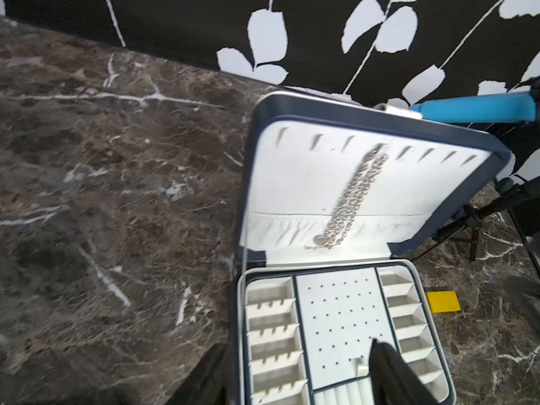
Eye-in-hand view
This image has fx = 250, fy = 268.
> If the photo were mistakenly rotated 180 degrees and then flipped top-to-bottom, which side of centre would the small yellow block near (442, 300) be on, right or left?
Left
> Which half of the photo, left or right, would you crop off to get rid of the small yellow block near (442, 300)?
Right
